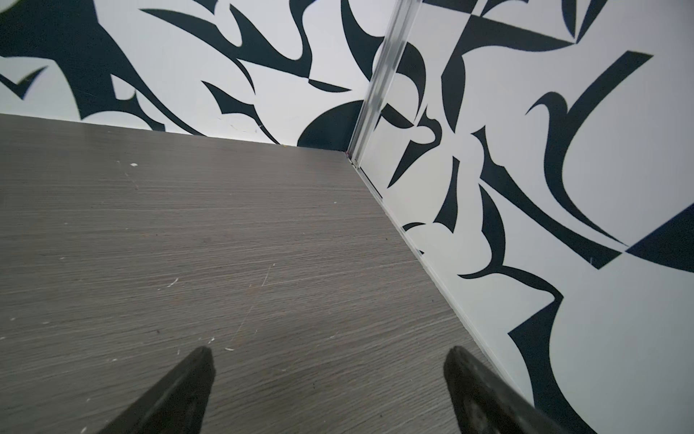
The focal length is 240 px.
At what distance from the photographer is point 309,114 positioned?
1.794 feet

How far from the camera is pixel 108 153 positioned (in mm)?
354

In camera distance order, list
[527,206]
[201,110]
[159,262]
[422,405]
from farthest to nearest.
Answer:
[201,110]
[527,206]
[159,262]
[422,405]

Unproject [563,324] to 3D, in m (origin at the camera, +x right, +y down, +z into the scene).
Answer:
(0.265, 0.112, 0.278)

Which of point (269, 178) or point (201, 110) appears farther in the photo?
point (201, 110)

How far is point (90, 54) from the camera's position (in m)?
0.369

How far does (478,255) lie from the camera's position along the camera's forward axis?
366 millimetres

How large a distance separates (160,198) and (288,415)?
0.289 m

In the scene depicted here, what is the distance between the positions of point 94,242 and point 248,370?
0.682 ft

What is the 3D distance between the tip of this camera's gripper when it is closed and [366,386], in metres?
0.173

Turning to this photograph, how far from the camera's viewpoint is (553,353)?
0.937 feet

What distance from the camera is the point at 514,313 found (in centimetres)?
32.2

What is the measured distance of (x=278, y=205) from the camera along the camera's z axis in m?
0.383

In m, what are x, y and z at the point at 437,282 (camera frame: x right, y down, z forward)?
(0.158, 0.088, 0.363)

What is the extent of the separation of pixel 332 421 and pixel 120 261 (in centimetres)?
25.2

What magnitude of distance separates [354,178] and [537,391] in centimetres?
40.9

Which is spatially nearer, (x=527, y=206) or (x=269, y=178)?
(x=527, y=206)

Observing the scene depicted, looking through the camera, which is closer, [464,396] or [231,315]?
[464,396]

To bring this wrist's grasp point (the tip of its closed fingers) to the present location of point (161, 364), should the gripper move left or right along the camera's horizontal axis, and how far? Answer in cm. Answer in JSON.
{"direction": "left", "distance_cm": 13.8}

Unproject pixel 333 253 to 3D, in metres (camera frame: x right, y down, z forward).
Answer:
(0.002, 0.045, 0.345)

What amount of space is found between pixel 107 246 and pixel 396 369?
1.071 ft

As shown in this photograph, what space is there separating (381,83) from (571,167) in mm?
381

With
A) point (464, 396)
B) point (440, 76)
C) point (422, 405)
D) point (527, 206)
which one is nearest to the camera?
point (464, 396)

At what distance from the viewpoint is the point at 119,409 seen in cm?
17.4

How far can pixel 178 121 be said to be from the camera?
463 millimetres

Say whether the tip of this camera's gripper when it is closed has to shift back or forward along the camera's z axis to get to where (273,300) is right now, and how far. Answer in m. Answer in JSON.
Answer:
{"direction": "forward", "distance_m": 0.174}

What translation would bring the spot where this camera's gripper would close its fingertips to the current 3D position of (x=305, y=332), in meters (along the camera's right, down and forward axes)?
(-0.026, 0.059, 0.158)
